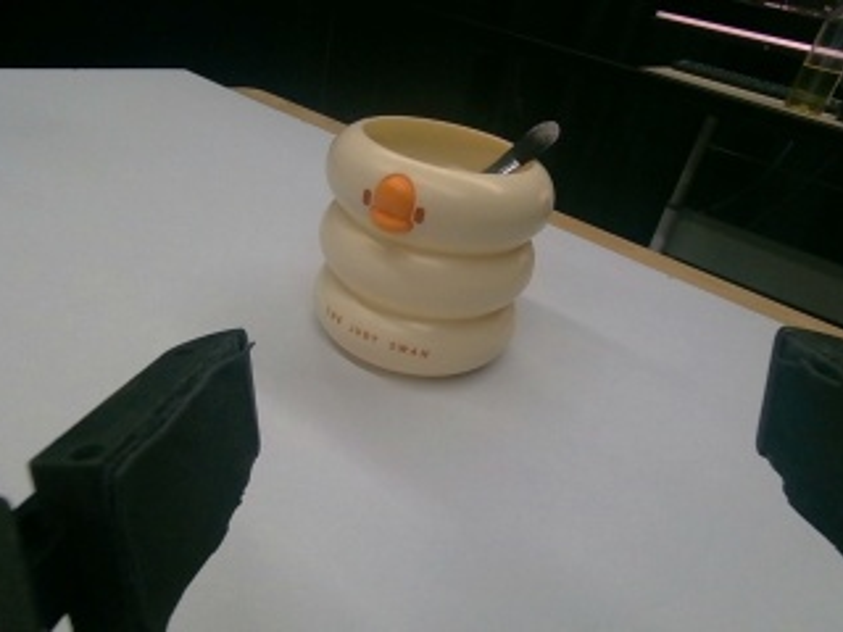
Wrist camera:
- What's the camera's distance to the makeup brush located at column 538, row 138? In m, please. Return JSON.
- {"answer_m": 0.259}
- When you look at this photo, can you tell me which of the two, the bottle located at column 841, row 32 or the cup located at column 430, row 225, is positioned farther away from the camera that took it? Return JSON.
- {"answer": "bottle"}
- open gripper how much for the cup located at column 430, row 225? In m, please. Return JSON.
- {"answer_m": 0.095}
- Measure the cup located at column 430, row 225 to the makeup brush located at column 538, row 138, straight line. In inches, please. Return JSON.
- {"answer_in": 3.0}
